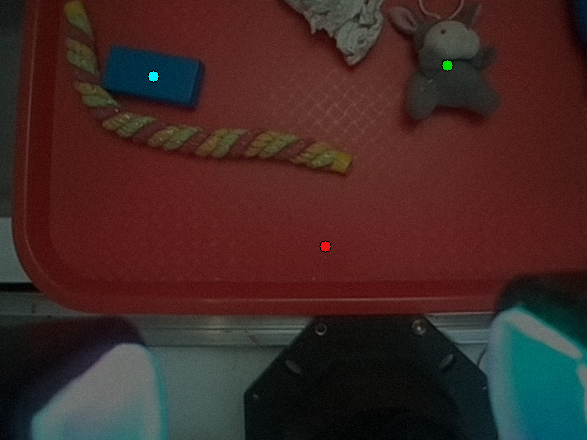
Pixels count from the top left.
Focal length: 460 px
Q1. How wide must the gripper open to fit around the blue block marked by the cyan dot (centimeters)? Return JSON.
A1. {"answer_cm": 3.0}

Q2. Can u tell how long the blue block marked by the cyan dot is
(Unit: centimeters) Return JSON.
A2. {"answer_cm": 6.4}

